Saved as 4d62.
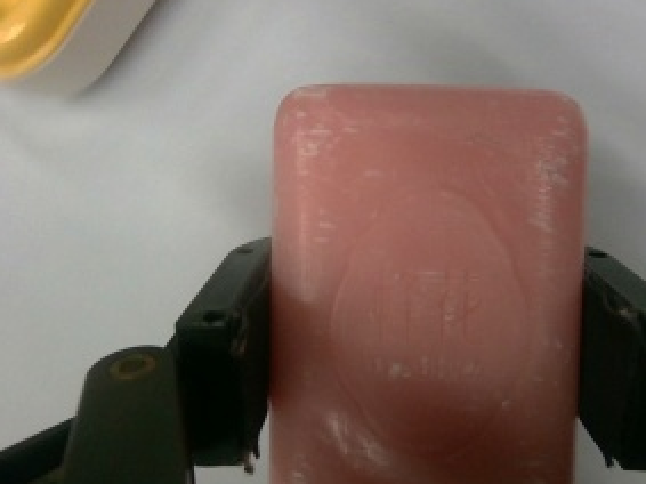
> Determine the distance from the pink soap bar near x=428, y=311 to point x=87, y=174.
~12.1 centimeters.
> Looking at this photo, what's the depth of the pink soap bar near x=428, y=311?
~6.7 centimeters.
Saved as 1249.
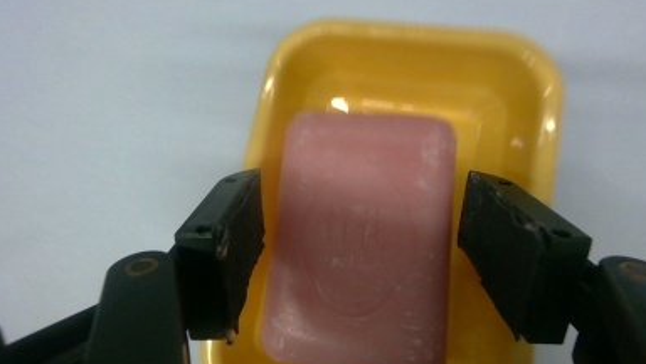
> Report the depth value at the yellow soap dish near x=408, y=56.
~12.1 centimeters.
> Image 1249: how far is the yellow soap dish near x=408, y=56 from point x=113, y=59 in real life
~14.6 centimeters.
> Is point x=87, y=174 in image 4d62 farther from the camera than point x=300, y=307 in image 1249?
Yep.
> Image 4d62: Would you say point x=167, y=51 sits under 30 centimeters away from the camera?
Yep.
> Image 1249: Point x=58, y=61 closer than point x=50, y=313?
Nope.
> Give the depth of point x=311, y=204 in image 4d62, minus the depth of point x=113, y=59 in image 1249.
-11.1 centimeters.
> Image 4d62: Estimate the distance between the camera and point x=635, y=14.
~12.8 centimeters.
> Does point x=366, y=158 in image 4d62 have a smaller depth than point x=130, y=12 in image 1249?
Yep.
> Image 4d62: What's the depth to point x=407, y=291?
~6.7 centimeters.
